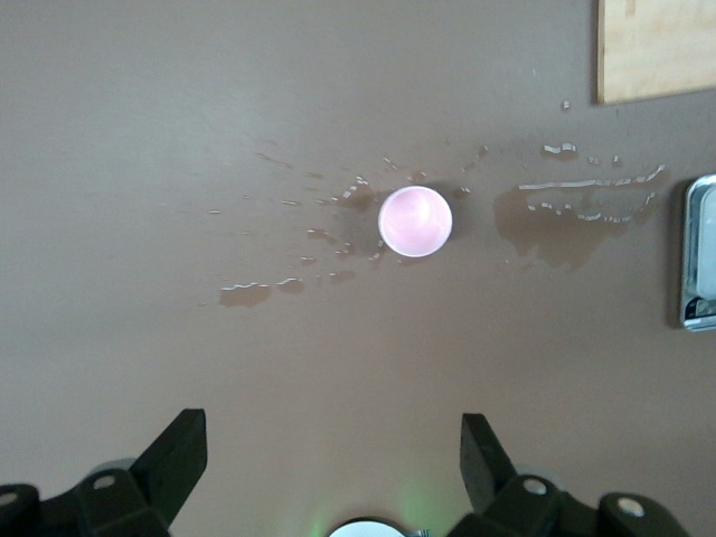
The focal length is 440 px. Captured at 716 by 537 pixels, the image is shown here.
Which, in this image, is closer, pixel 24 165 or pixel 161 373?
pixel 24 165

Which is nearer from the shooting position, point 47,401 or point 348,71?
point 348,71

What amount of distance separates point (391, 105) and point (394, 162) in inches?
2.58

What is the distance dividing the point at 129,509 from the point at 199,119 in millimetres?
501

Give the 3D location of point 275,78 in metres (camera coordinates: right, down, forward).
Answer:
(-0.099, -0.224, 0.498)

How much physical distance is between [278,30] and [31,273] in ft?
1.475

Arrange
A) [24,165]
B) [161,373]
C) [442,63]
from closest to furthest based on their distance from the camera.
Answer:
[442,63] → [24,165] → [161,373]

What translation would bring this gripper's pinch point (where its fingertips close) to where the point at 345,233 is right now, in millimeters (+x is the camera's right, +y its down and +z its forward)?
(-11, -113, 390)

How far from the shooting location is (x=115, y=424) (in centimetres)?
64.8

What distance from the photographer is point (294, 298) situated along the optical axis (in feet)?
1.912

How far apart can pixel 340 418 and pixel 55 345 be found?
41.9cm

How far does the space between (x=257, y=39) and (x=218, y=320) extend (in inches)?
13.95

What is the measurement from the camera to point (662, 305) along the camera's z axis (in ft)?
1.910

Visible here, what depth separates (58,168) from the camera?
53.0cm

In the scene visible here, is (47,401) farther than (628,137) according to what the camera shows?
Yes

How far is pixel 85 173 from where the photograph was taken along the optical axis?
532 millimetres

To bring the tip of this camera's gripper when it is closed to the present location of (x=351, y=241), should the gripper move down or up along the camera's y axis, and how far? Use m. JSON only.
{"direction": "up", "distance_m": 0.104}

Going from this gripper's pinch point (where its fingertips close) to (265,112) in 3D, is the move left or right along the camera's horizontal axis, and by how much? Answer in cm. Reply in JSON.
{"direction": "left", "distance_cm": 10.2}

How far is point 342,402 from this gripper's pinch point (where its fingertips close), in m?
0.485

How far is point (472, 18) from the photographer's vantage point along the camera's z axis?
477mm

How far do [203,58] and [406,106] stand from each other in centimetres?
24.0

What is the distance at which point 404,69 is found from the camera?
19.44 inches

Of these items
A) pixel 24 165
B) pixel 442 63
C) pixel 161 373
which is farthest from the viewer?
pixel 161 373

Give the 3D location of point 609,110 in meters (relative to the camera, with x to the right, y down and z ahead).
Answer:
(0.291, -0.192, 0.505)

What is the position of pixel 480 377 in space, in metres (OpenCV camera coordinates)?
(0.170, 0.149, 0.618)

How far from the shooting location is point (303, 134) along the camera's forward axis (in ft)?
1.696

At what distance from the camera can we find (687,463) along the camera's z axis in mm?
661
